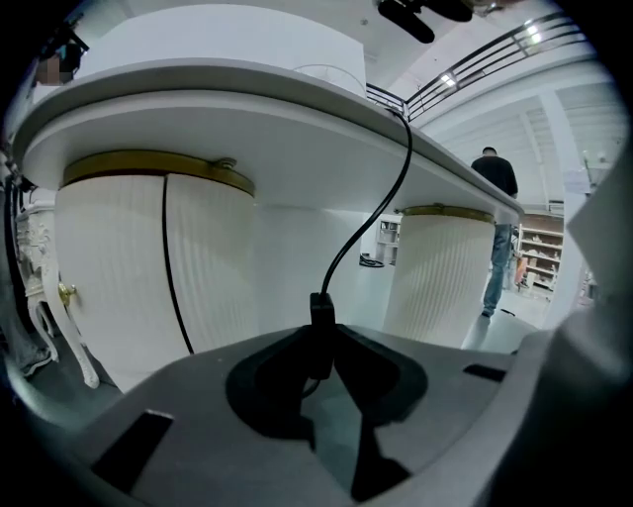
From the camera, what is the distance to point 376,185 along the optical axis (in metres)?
0.22

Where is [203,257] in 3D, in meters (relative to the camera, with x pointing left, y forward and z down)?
(0.140, 0.155, 0.005)

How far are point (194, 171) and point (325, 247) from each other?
1.794 feet

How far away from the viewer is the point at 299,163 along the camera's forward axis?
16.3 cm

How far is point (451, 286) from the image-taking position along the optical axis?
272 mm

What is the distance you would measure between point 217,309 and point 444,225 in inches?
17.84

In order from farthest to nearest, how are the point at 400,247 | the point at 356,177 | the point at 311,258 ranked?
the point at 311,258 > the point at 400,247 > the point at 356,177

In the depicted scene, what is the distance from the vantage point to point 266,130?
9.2 cm

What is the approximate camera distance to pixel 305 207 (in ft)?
1.87

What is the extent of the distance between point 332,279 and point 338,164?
1.847 feet

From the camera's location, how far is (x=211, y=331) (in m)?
0.17

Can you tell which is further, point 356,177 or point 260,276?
point 260,276

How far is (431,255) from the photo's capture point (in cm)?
29.9

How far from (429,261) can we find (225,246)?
0.41 meters

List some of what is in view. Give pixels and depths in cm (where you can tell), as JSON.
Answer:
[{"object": "cord", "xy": [391, 197]}, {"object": "small black inline switch", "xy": [321, 333], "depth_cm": 9.8}]

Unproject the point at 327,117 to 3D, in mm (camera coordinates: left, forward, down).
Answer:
(-7, 88, -101)

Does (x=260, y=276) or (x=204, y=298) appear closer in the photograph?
(x=204, y=298)

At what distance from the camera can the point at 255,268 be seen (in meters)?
0.58
